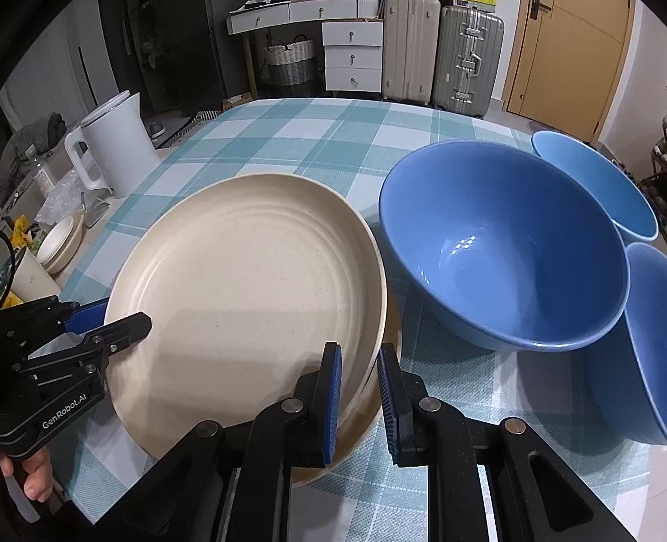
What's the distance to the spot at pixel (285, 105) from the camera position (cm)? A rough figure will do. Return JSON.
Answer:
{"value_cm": 50}
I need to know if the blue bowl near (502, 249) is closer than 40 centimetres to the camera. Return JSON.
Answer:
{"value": true}
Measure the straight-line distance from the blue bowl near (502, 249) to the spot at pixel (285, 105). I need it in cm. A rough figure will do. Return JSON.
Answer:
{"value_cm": 50}
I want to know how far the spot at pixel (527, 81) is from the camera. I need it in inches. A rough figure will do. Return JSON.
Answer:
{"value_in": 57}
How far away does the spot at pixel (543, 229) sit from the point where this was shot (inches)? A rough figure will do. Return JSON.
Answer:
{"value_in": 8}
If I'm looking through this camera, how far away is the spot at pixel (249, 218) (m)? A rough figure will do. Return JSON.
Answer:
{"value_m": 0.20}
